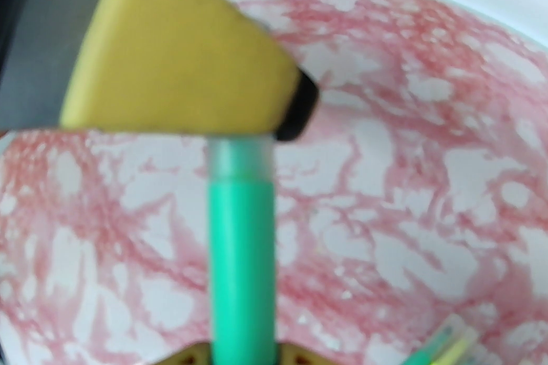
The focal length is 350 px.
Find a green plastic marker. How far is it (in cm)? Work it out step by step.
Location: (241, 162)
Edges: (213, 306), (274, 305)
Size in pixels = sqrt((274 - 213)**2 + (306 - 305)**2) = 61 px
True size ~ 1.3 cm
Depth = focal length * true size / size in pixels = 350 * 1.3 / 61 = 7.5 cm
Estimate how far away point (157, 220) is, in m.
0.321
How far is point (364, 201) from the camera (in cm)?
26.9
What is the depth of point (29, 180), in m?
0.425
